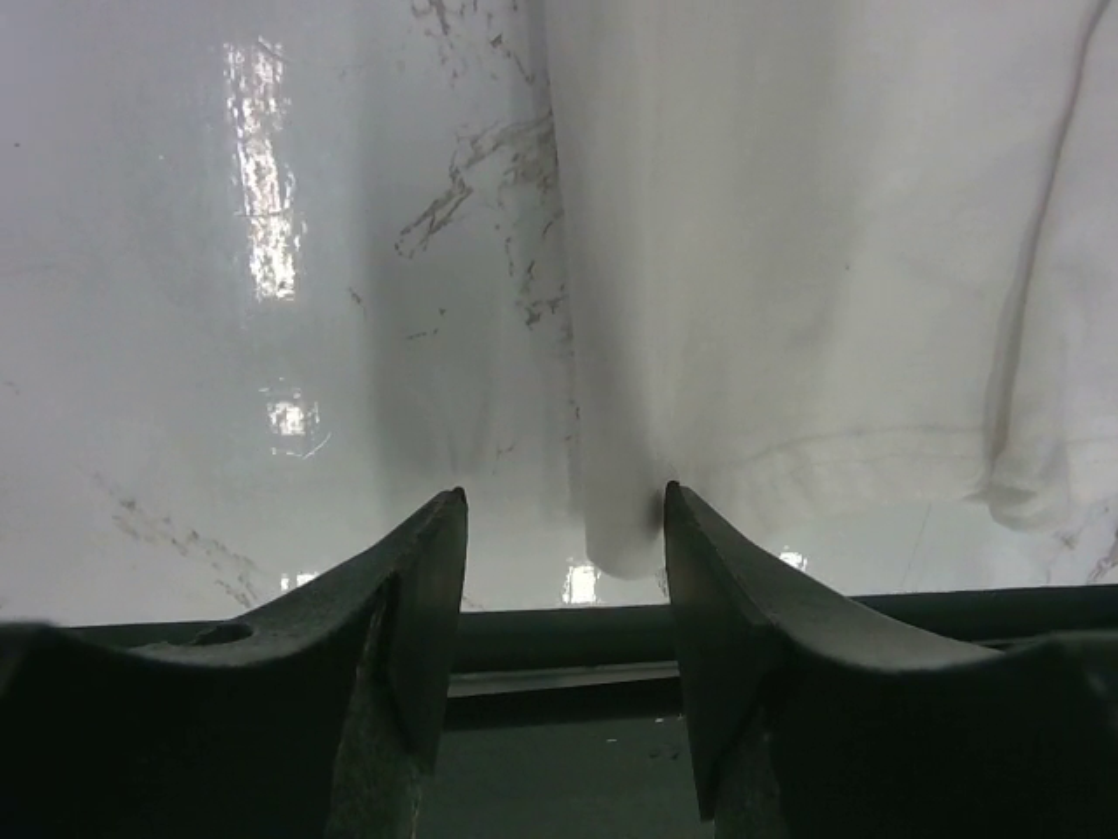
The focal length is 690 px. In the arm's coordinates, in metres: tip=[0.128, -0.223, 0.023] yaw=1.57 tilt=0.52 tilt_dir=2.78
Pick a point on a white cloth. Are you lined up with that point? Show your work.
White cloth: at (844, 243)
Where the gripper would land: (551, 479)
Error right in the image ≈ 0.063 m
Error up in the image ≈ 0.053 m
Image right, in the arm's axes = (cos(yaw), sin(yaw)) = (cos(1.57), sin(1.57)) = (0.001, 1.000)
Image up, in the arm's axes = (-sin(yaw), cos(yaw)) = (-1.000, 0.001)
Move = error right * image right + error up * image up = 0.063 * (0.001, 1.000) + 0.053 * (-1.000, 0.001) = (-0.053, 0.063) m
Goal = tip + move = (0.128, -0.223) + (-0.053, 0.063) = (0.075, -0.160) m
Length of the move = sqrt((-0.053)^2 + 0.063^2) = 0.082 m
Lined up (within 0.02 m)? 0.082 >= 0.02, so no
